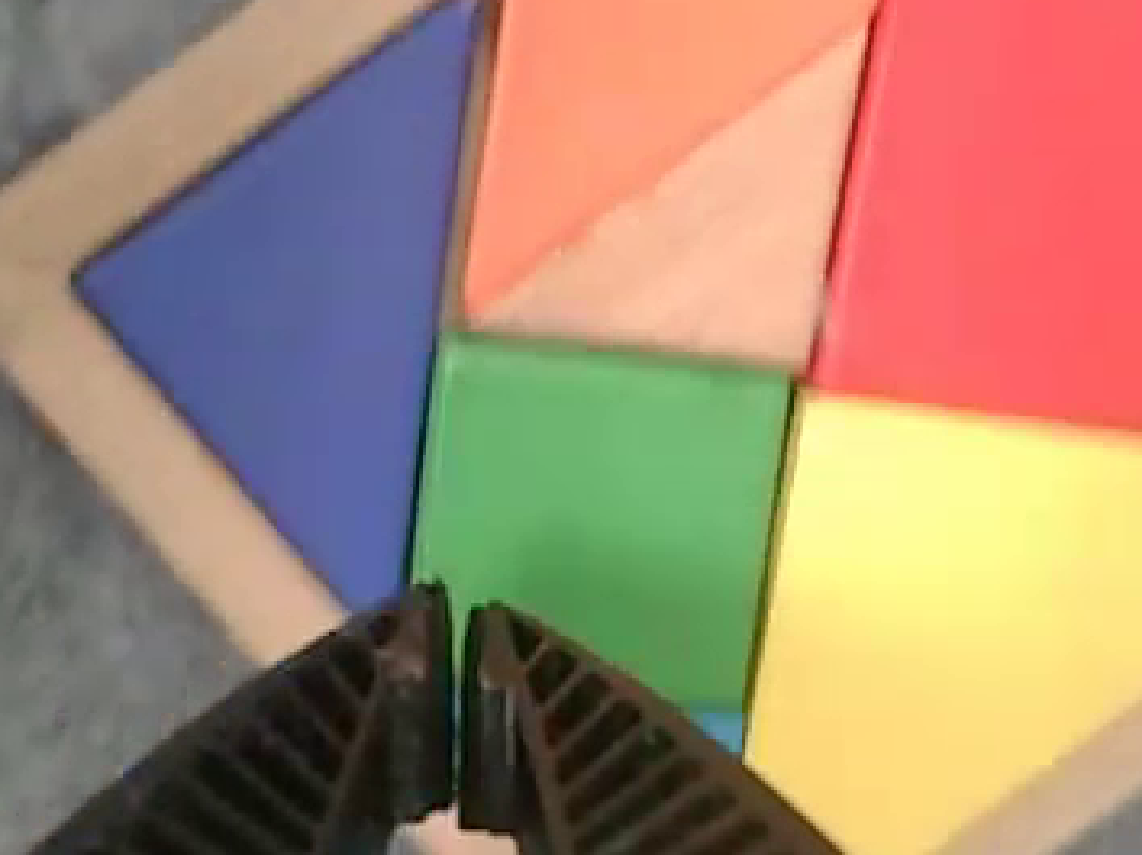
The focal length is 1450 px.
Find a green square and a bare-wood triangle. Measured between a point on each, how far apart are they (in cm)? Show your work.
Green square: at (598, 504), depth ≈ 14.7 cm
Bare-wood triangle: at (695, 262), depth ≈ 14.3 cm
Difference across the image ≈ 2.6 cm
Depth difference = 14.7 - 14.3 = 0.4 cm
Total distance = √(difference across the image² + depth difference²) = √(2.6² + 0.4²) = 2.6 cm
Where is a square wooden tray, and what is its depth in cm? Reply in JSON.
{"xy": [233, 33], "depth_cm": 13.8}
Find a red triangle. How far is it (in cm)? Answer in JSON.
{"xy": [1082, 179], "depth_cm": 14.4}
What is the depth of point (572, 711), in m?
0.111
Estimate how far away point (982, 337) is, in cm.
14.6
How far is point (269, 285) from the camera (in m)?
0.144
